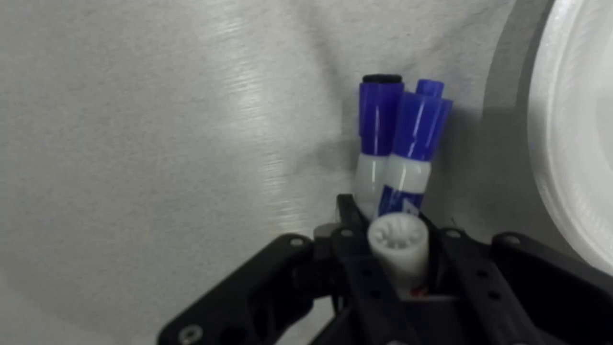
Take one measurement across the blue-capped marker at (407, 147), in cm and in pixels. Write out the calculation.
True size ≈ 1.6 cm
Endpoints: (392, 143), (433, 155)
Apparent size = √((433 - 392)² + (155 - 143)²) = 43 px
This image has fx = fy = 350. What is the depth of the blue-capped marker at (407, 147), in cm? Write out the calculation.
Depth = focal length · true size / apparent size = 350 · 1.6 / 43 = 13.0 cm
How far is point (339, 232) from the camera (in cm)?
12.9
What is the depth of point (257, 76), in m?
0.177
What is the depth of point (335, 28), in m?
0.164
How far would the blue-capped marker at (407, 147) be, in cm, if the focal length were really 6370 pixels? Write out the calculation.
Depth = focal length · true size / apparent size = 6370 · 1.6 / 43 = 237.0 cm
